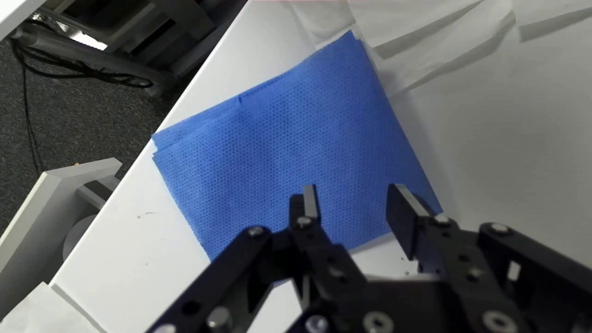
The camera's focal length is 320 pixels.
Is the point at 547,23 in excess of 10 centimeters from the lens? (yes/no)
yes
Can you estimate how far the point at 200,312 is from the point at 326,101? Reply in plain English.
My estimate is 25.7 centimeters.
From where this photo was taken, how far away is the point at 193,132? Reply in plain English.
32.5 centimeters from the camera.
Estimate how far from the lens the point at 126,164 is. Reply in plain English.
Roughly 127.9 centimeters.
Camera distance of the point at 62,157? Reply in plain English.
The depth is 128.1 centimeters.
